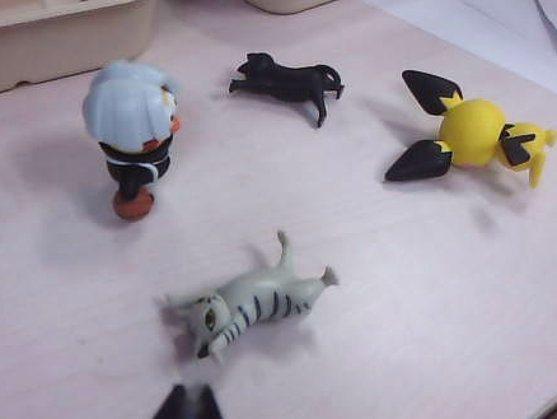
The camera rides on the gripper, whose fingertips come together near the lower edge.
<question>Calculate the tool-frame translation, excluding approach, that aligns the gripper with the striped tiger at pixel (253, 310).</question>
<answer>Right 0.009 m, then down 0.058 m</answer>
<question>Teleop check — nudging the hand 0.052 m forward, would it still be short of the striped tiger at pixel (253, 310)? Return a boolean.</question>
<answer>True</answer>
